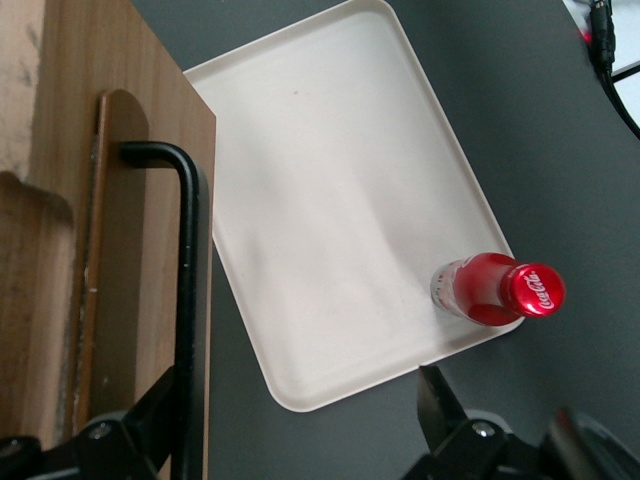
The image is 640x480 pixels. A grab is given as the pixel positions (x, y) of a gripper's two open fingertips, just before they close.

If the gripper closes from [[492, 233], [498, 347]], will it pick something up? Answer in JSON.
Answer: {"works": true}

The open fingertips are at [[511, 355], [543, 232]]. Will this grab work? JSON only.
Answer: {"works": true}

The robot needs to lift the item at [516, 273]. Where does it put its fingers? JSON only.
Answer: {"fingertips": [[501, 242], [505, 337]]}

